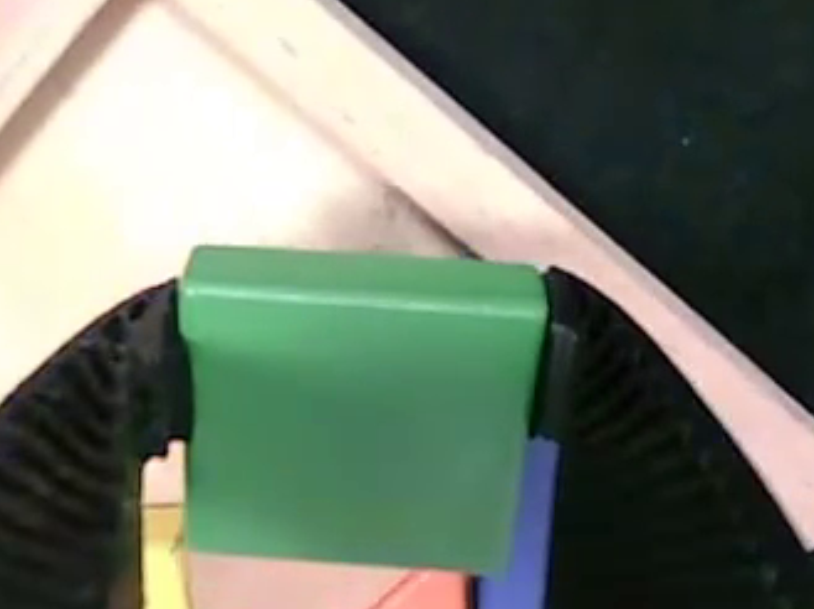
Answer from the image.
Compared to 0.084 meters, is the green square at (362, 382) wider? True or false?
False

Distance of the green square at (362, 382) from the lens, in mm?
About 119 millimeters

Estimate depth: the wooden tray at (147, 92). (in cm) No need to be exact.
About 13 centimeters

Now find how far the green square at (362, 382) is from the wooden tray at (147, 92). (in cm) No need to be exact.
About 4 centimeters

